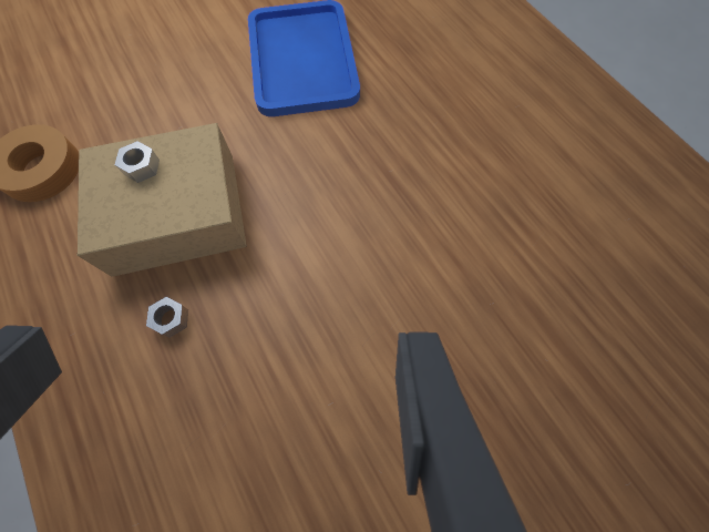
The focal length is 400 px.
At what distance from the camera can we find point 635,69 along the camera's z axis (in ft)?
5.09

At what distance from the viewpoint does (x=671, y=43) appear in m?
1.60

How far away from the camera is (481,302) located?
32.4 cm

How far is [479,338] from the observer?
313 mm

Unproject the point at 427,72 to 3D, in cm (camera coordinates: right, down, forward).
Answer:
(7.6, -20.2, 41.8)

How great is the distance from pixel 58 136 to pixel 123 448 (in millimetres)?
282

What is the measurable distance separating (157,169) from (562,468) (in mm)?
375

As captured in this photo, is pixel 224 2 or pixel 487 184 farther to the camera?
pixel 224 2

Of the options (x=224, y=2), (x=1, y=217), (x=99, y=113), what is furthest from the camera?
(x=224, y=2)

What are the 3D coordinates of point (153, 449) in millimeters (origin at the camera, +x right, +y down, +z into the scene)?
(-143, 131, 285)

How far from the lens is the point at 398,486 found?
275 millimetres

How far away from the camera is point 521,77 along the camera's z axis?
41.5cm

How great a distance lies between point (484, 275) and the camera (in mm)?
333

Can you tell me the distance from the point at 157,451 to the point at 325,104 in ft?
1.08

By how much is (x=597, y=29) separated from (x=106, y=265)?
2.02m

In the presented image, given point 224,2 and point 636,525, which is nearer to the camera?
point 636,525

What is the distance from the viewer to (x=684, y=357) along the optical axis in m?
0.31
